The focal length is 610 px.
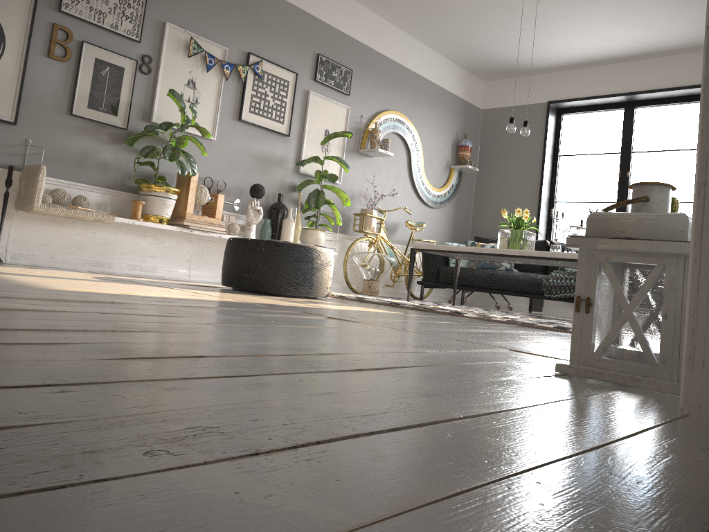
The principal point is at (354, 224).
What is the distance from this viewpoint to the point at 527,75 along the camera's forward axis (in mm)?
7880

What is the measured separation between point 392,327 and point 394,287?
475 cm

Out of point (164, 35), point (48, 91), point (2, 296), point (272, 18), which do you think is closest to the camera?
point (2, 296)

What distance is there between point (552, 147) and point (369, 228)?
2915 millimetres

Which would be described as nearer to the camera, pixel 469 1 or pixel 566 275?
pixel 566 275

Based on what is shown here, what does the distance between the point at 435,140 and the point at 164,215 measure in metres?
3.97

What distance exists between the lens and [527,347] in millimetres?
2087

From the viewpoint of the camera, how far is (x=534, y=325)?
3.56 metres

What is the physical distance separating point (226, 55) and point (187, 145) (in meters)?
0.85

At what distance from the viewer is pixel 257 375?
37.4 inches

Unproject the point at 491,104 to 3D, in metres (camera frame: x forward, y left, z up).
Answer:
(8.19, -1.84, 1.60)

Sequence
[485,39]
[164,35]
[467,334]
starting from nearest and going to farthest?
[467,334] → [164,35] → [485,39]

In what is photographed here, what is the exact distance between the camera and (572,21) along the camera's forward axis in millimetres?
6208

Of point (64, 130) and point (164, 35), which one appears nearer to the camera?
point (64, 130)

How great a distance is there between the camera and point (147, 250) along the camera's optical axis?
4673 mm

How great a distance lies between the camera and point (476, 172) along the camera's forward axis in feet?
26.9

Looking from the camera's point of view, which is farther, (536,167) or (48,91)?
(536,167)

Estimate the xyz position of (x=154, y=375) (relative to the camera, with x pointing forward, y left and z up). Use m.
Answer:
(0.85, 0.28, -0.21)

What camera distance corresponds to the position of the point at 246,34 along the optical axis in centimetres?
532

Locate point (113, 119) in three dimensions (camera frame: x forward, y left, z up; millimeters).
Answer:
(4427, 1739, 756)

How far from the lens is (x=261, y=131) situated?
5.47 m

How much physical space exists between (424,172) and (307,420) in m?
6.71

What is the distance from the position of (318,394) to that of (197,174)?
4043 mm
